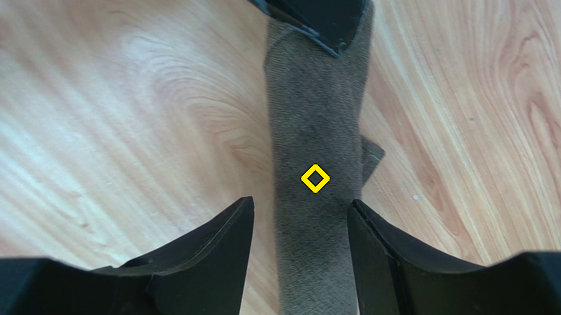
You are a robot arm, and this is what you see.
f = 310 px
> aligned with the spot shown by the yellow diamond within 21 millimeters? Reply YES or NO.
YES
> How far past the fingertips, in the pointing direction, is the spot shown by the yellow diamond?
About 10 millimeters
